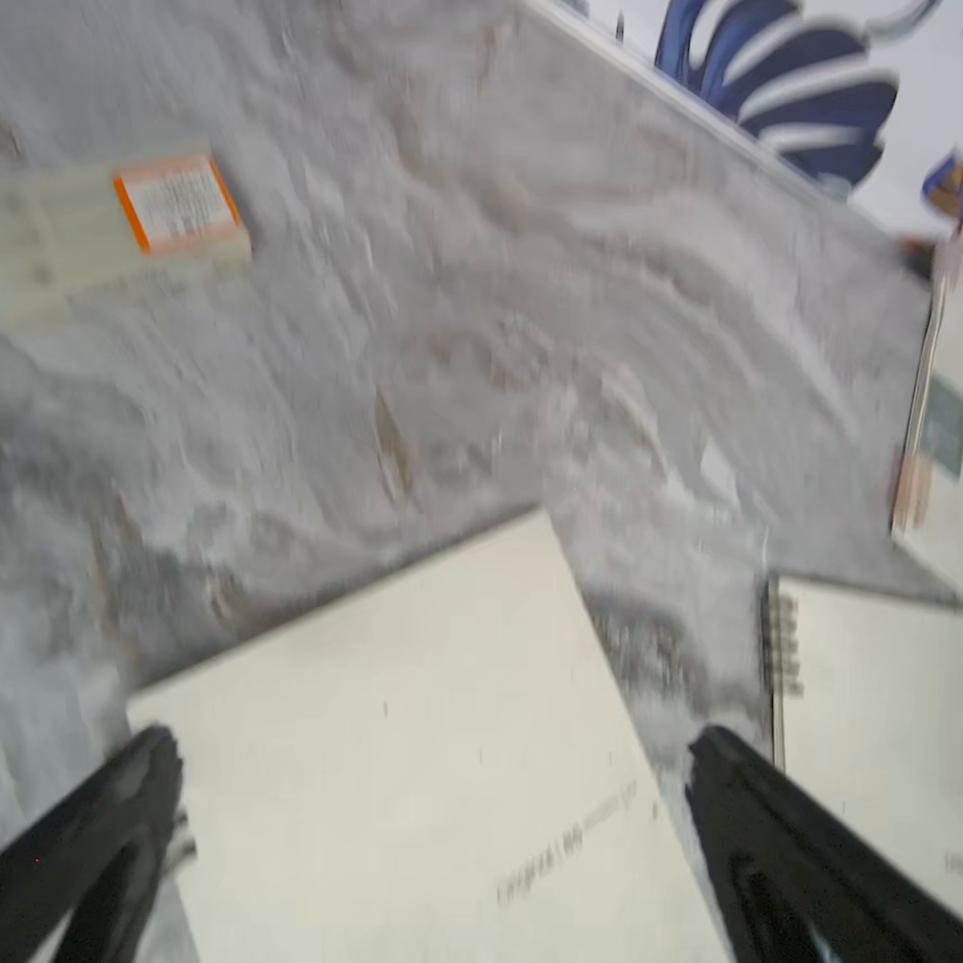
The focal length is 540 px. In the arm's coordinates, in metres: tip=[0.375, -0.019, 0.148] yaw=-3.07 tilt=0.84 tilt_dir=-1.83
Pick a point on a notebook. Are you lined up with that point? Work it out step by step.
Notebook: at (426, 810)
Spot straight below the gripper: (328, 695)
Error right in the image: about 0.041 m
Error up in the image: about -0.042 m
Image right, in the arm's axes = (cos(yaw), sin(yaw)) = (cos(-3.07), sin(-3.07)) = (-0.997, -0.072)
Image up, in the arm's axes = (-sin(yaw), cos(yaw)) = (0.072, -0.997)
Move = error right * image right + error up * image up = 0.041 * (-0.997, -0.072) + (-0.042) * (0.072, -0.997) = (-0.044, 0.039) m
Goal = tip + move = (0.375, -0.019) + (-0.044, 0.039) = (0.331, 0.020) m
Length of the move = sqrt((-0.044)^2 + 0.039^2) = 0.059 m
Lined up (within 0.02 m)? 0.059 >= 0.02, so no
